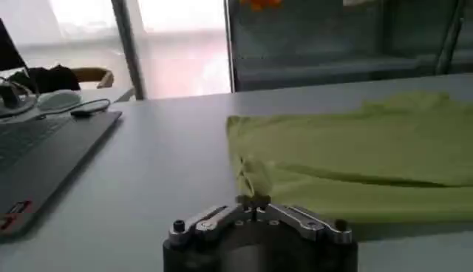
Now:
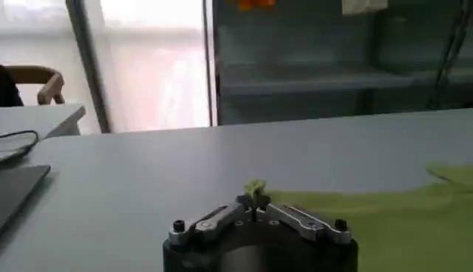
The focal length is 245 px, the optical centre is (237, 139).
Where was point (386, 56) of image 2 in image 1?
[397, 43]
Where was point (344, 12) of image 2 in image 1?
[344, 5]
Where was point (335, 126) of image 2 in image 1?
[314, 90]
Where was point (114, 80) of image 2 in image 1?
[152, 76]
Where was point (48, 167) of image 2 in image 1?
[120, 112]
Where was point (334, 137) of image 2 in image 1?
[310, 95]
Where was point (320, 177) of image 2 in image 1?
[288, 114]
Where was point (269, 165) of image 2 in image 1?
[256, 110]
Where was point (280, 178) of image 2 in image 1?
[261, 115]
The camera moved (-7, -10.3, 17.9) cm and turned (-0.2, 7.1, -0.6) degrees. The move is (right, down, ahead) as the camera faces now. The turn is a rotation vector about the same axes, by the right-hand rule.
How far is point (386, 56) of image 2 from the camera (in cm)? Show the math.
In image 1: (397, 43)
Lens distortion: small
With the camera's turn undone = (397, 43) rotated by (0.2, -7.1, 0.6) degrees = (358, 50)
Disparity in x = 358 - 386 = -28 px
Pixels from centre = 358 - 237 = 121 px
Depth = (focal length · move right - pixels from centre · move ahead) / disparity = (245 · (-7) - 121 · 17.9) / (-28) = (-1715 - 2165.9) / (-28) = -3880.9 / (-28) = 138.6 cm
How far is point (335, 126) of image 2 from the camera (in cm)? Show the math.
In image 1: (314, 90)
Lens distortion: small
With the camera's turn undone = (314, 90) rotated by (0.2, -7.1, 0.6) degrees = (282, 91)
Disparity in x = 282 - 335 = -53 px
Pixels from centre = 282 - 237 = 45 px
Depth = (focal length · move right - pixels from centre · move ahead) / disparity = (245 · (-7) - 45 · 17.9) / (-53) = (-1715 - 805.5) / (-53) = -2520.5 / (-53) = 47.6 cm
